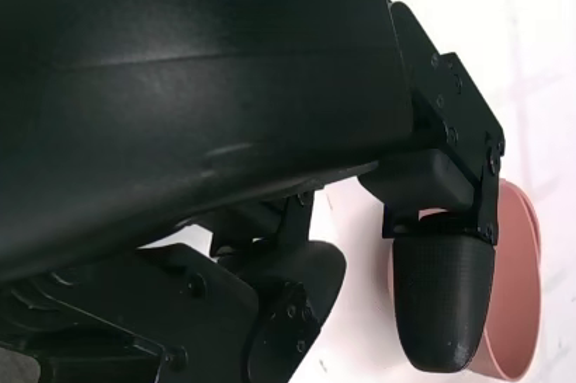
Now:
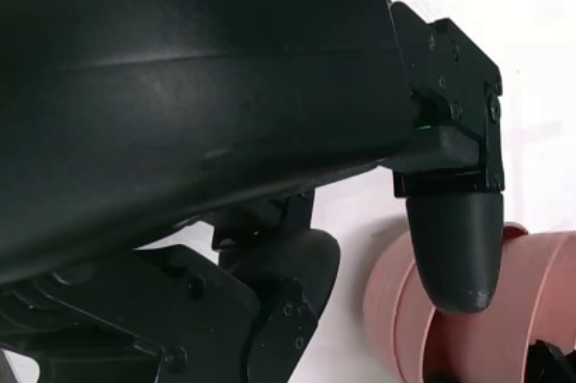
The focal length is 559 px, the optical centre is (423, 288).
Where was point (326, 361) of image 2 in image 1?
[360, 331]
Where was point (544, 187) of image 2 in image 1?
[548, 134]
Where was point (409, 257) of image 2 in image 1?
hidden
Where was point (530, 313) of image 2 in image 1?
moved
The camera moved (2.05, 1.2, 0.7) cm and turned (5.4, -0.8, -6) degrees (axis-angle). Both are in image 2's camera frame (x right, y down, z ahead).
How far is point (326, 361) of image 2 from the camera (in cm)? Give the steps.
Same point in image 1: (360, 331)
Lens distortion: small
Without the rotation = (360, 331) rotated by (-5.4, 0.8, 6) degrees = (360, 378)
Disparity in x = 360 − 326 = 34 px
Pixels from centre = 360 − 423 = -63 px
Depth = (focal length × move right − pixels from centre × move ahead) / disparity = (559 × 2.05 − (-63) × 0.7) / 34 = (1145.95 − (-44.1)) / 34 = 1190.05 / 34 = 35.0 cm
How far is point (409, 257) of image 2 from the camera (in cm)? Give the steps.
Same point in image 1: hidden, so can't triangulate
Depth ≈ 31.3 cm
